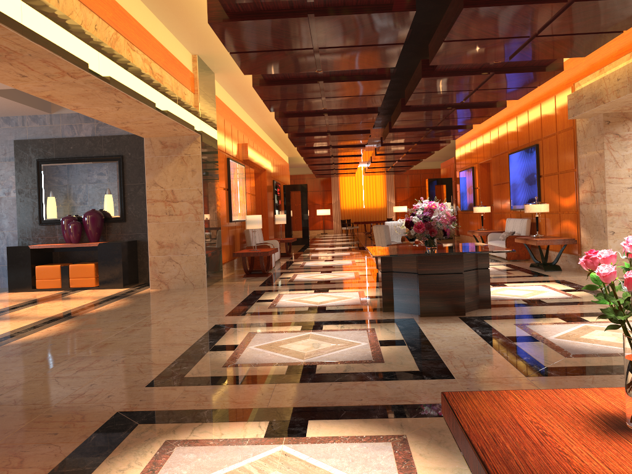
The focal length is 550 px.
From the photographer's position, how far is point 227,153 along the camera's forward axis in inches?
490

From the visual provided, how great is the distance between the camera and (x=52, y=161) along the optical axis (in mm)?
10974

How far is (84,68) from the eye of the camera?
536cm

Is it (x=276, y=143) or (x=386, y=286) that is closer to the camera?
(x=386, y=286)

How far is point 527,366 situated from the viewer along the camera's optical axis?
421 centimetres

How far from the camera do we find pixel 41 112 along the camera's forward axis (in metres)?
10.8

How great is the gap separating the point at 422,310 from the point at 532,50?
378 centimetres

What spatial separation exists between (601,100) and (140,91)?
681cm

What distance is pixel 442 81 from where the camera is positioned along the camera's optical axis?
879cm

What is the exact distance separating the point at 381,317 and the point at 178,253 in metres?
4.75

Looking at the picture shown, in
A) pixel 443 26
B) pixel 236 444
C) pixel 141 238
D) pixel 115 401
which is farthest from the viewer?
pixel 141 238

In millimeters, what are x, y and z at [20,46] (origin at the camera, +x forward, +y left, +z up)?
(4565, 2465, 1407)

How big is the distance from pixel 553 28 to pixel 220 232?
23.3 ft

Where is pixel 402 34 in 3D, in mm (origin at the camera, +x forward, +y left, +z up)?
(6337, -1005, 2096)

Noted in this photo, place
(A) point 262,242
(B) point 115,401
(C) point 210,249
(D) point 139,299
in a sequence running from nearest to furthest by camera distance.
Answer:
(B) point 115,401, (D) point 139,299, (C) point 210,249, (A) point 262,242

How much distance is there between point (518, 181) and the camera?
526 inches

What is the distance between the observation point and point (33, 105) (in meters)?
10.4

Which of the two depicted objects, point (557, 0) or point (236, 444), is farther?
point (557, 0)

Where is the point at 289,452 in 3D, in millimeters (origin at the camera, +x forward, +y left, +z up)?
(2859, 137, -1239)

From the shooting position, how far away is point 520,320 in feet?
19.5

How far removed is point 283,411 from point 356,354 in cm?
144

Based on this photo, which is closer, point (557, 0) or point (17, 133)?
point (557, 0)

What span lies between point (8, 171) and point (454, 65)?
8.88m
